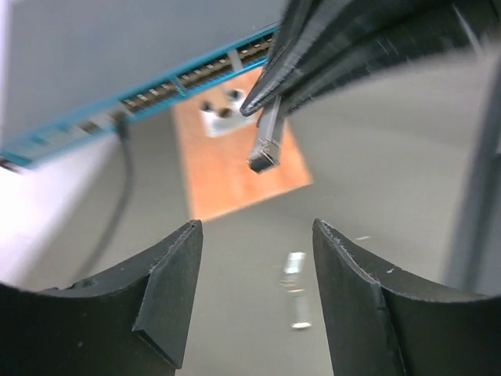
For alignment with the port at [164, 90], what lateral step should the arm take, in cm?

10.0 centimetres left

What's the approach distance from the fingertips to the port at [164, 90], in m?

0.212 metres

